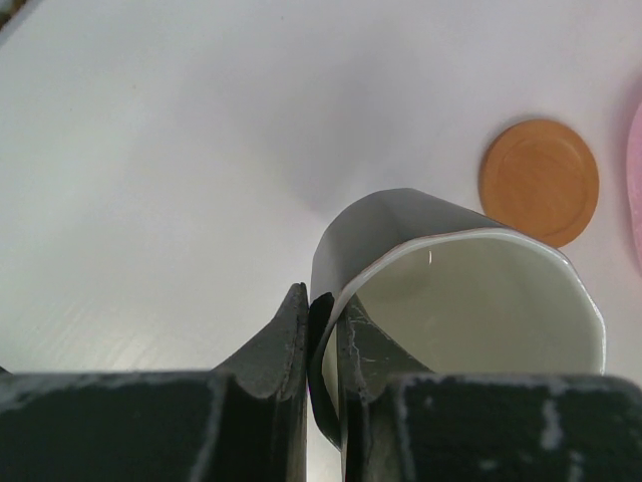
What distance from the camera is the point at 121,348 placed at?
10.20 inches

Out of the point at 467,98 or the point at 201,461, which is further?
the point at 467,98

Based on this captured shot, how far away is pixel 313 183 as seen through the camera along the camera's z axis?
0.275 m

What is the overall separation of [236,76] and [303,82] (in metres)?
0.042

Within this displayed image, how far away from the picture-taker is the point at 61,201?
25.4cm

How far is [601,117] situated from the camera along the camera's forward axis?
30.3 centimetres

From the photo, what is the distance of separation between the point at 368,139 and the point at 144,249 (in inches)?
6.12

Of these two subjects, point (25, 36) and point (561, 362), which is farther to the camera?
point (25, 36)

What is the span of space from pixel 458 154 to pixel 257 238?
0.145 meters

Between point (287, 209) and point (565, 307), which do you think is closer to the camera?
point (565, 307)

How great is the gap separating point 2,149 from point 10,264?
6.6cm

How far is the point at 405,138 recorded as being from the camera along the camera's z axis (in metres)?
0.283

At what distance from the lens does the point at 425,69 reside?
28.5cm

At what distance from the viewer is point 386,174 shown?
0.281 m

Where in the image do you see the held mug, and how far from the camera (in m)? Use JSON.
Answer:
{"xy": [463, 291], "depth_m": 0.181}

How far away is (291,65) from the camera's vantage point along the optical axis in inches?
10.72

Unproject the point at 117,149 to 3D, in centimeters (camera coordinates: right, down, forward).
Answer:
(-12.1, -5.5, 25.8)

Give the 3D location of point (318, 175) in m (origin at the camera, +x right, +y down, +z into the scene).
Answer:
(-0.001, -0.042, 0.275)
